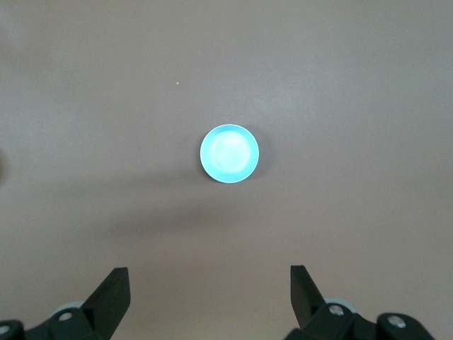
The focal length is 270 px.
**Question:** Do we move right or left to line up with the blue bowl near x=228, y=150?
A. left
B. right
**Answer:** B.

**Question:** Approach-axis distance from fingertips to the blue bowl, please.
A. 105.7 centimeters
B. 44.4 centimeters
C. 68.5 centimeters
D. 163.2 centimeters
**Answer:** B.

